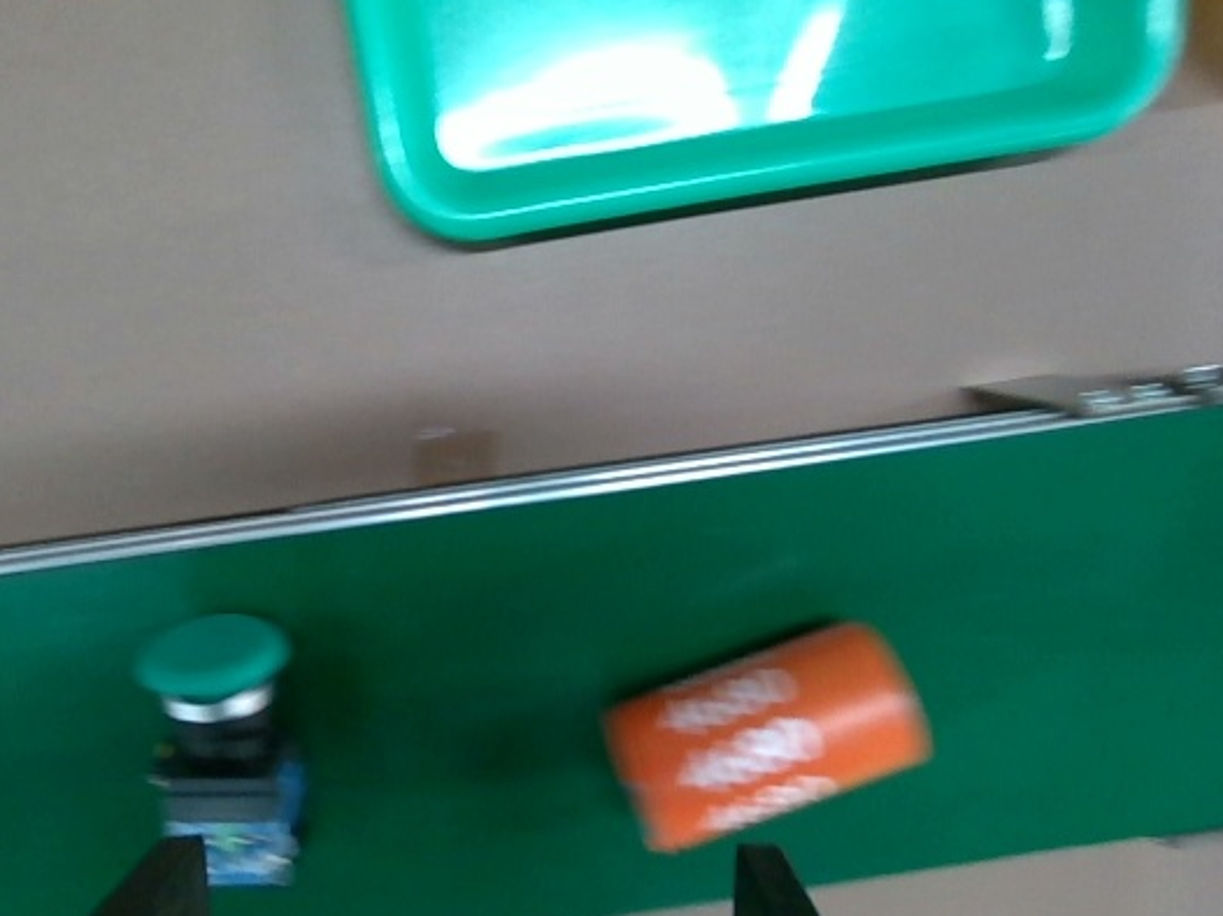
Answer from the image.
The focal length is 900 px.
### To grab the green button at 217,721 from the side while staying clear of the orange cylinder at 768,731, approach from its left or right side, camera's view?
left

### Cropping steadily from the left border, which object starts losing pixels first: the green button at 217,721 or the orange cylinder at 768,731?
the green button

